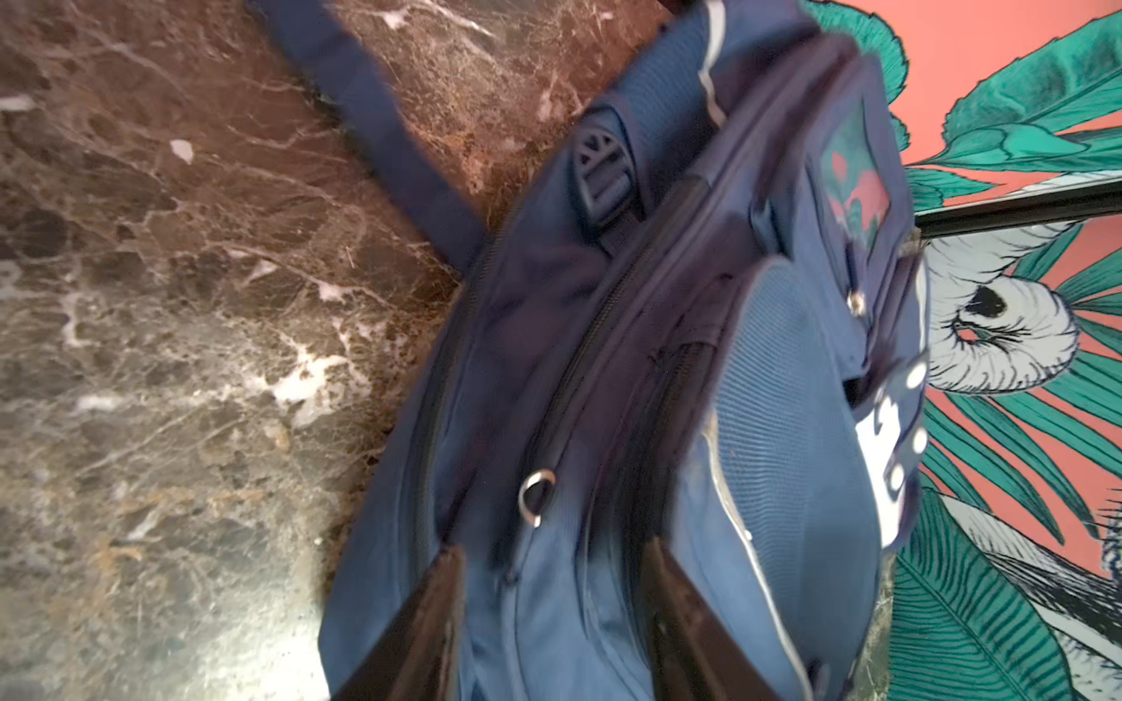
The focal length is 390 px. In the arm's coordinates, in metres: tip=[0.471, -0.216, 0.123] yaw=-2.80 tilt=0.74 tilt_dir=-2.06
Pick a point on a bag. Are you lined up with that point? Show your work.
Bag: pixel (660, 436)
Spot straight below the gripper: (488, 517)
Gap right in the picture ≈ 0.045 m
Gap up in the picture ≈ 0.022 m
Picture right, in the arm's axes = (cos(yaw), sin(yaw)) = (cos(-2.80), sin(-2.80)) = (-0.942, -0.335)
Picture up, in the arm's axes = (-sin(yaw), cos(yaw)) = (0.335, -0.942)
Move = gap right × picture right + gap up × picture up = 0.045 × (-0.942, -0.335) + 0.022 × (0.335, -0.942) = (-0.035, -0.036) m
Goal = tip + move = (0.471, -0.216) + (-0.035, -0.036) = (0.436, -0.252) m
Length of the move = √((-0.035)² + (-0.036)²) = 0.050 m
Lined up (within 0.02 m)? 0.050 ≥ 0.02, so no
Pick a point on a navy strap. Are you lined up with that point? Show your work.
Navy strap: pixel (321, 47)
Spot straight below the gripper: (488, 517)
Gap right in the picture ≈ -0.040 m
Gap up in the picture ≈ 0.157 m
Picture right, in the arm's axes = (cos(yaw), sin(yaw)) = (cos(-2.80), sin(-2.80)) = (-0.942, -0.335)
Picture up, in the arm's axes = (-sin(yaw), cos(yaw)) = (0.335, -0.942)
Move = gap right × picture right + gap up × picture up = -0.040 × (-0.942, -0.335) + 0.157 × (0.335, -0.942) = (0.090, -0.134) m
Goal = tip + move = (0.471, -0.216) + (0.090, -0.134) = (0.561, -0.350) m
Length of the move = √(0.090² + (-0.134)²) = 0.161 m
Lined up (within 0.02 m)? 0.161 ≥ 0.02, so no
